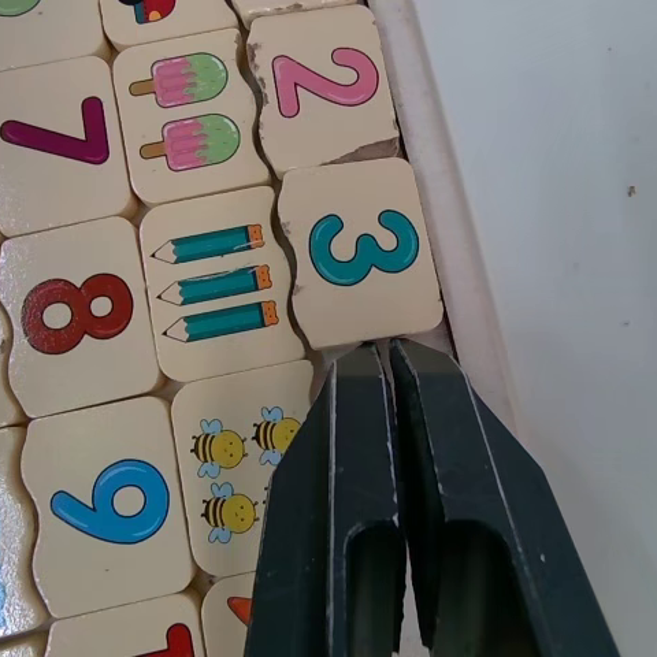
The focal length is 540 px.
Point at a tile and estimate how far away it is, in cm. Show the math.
Pixel: (73, 294)
Edges: (59, 228), (89, 403)
Size in pixels = sqrt((89 - 59)^2 + (403 - 228)^2) = 178 px
Actual size ≈ 3.5 cm
Distance from the camera = focal length * actual size / size in pixels = 540 * 3.5 / 178 = 10.6 cm
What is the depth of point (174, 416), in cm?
9.9
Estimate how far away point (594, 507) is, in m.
0.10
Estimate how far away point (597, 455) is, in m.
0.10
